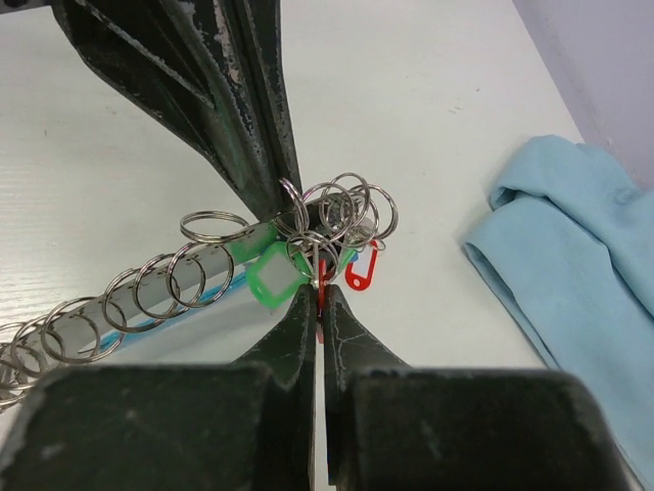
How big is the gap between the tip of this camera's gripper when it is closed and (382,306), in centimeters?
16.8

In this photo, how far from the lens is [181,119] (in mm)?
122

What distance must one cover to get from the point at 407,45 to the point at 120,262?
1.290ft

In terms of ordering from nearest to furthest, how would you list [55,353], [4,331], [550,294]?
[55,353] → [4,331] → [550,294]

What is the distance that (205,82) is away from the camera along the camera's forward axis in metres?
0.10

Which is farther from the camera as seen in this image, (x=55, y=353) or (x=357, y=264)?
(x=357, y=264)

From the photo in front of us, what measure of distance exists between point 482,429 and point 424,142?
1.325 feet

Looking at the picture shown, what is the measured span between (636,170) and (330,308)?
597 mm

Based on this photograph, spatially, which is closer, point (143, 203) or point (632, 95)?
point (143, 203)

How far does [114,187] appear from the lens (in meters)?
0.25

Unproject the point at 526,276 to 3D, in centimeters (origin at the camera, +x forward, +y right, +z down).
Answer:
(35.4, 17.8, 2.7)

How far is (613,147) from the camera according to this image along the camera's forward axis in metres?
0.55

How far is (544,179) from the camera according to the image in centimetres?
38.9

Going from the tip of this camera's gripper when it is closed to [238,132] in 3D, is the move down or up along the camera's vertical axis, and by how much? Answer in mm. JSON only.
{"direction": "up", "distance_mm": 46}

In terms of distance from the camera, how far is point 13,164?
0.23 meters

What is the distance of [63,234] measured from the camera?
231 millimetres

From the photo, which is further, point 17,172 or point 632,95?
point 632,95

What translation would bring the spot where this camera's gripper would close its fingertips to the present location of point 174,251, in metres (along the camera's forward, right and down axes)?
(0.106, -0.096, -0.014)

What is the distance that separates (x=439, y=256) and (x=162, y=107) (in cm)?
28.3

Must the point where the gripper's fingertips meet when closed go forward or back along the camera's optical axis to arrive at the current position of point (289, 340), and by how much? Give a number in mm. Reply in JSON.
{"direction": "back", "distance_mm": 58}

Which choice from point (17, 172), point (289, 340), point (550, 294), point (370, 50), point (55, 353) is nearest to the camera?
point (289, 340)

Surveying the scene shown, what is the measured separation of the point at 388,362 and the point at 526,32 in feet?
2.34

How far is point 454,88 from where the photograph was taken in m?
0.47

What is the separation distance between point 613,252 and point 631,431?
0.16 metres

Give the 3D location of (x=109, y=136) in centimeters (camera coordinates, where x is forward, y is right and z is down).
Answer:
(26.5, -14.6, -7.4)

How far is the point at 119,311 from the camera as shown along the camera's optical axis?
122 millimetres

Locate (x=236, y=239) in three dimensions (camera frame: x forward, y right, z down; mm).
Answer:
(130, -29, -2)
